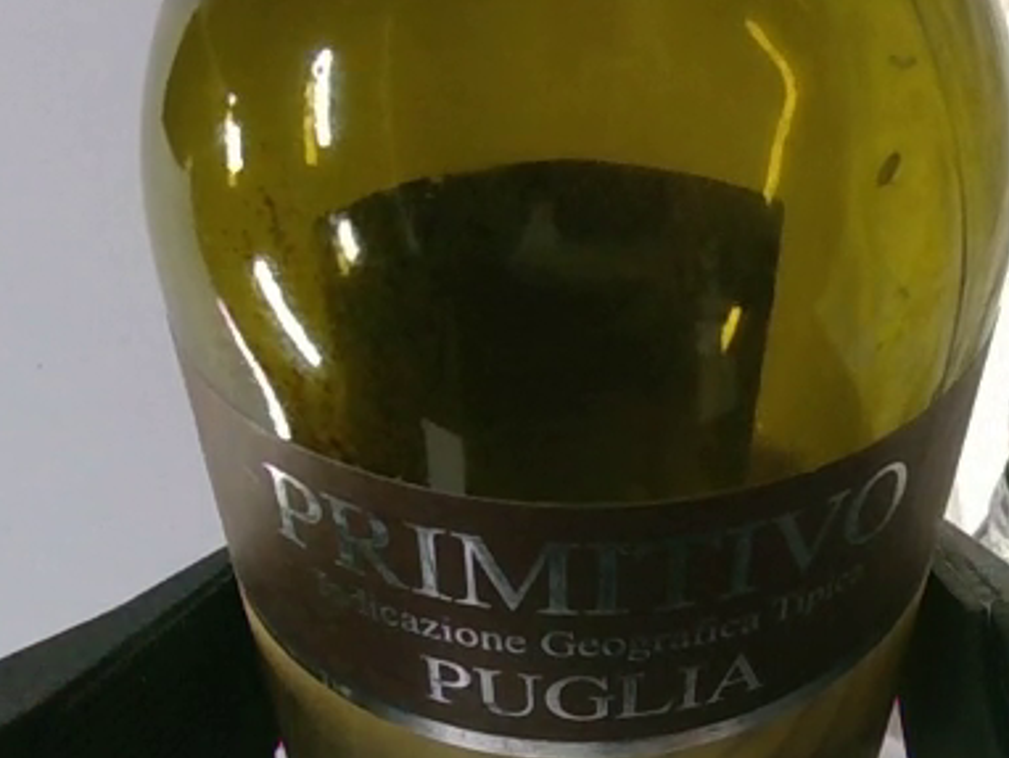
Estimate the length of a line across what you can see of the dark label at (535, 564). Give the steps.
Actual span ≈ 5.8 cm
Edge pixels: (237, 567), (926, 562)
Span in the image = √((926 − 237)² + (567 − 562)²) = 689 px
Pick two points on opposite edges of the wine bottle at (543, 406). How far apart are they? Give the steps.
Actual span ≈ 5.9 cm
Edge pixels: (194, 406), (970, 406)
Span in the image = 970 − 194 = 776 px
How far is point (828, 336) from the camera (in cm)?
7.6
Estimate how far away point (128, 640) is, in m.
0.099
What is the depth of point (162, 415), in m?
0.593
